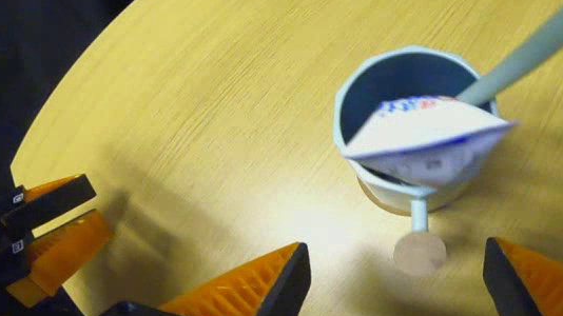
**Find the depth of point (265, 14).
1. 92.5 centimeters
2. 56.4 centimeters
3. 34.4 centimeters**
3

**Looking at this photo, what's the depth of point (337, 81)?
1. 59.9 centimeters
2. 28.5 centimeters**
2

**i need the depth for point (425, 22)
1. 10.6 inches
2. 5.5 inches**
1

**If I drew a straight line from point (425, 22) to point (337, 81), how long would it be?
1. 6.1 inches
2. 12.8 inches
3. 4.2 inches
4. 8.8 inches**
3

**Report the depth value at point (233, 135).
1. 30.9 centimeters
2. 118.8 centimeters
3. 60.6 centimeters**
1

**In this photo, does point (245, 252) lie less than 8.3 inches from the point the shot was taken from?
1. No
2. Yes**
1

